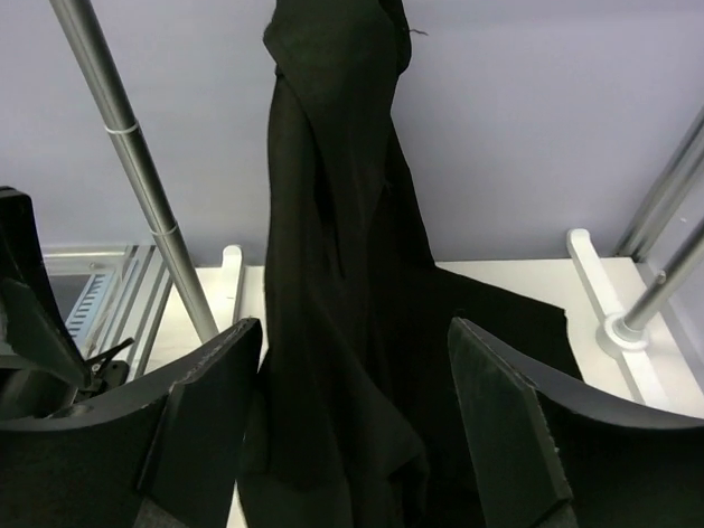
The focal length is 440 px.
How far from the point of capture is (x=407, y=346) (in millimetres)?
583

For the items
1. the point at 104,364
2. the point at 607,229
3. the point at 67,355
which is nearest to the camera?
the point at 67,355

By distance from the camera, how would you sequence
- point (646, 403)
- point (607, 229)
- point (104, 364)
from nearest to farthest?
point (646, 403) → point (104, 364) → point (607, 229)

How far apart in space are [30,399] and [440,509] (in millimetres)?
419

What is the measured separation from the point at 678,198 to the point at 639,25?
265mm

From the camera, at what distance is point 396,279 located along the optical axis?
2.109 ft

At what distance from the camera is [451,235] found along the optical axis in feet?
2.26

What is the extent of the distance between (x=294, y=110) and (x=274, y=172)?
0.92 inches

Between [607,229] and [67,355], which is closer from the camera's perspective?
[67,355]

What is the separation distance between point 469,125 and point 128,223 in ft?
1.73

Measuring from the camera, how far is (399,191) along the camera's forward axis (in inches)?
23.12

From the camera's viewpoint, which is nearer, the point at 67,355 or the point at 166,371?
the point at 166,371

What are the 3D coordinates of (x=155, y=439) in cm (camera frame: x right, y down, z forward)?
(-3.3, 2.9, 7.3)

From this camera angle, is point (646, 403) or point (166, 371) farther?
point (646, 403)

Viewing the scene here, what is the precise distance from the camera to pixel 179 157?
1.921ft

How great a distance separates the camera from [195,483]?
0.09 metres

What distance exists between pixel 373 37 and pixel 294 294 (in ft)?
0.36

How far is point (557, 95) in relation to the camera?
0.51m

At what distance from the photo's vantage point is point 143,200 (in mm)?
350

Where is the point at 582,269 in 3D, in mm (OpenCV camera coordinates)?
(345, 7, 647)

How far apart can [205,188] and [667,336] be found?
0.67 m

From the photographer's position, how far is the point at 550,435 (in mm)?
70

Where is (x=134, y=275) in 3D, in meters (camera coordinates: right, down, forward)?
(-0.339, 0.018, 0.684)
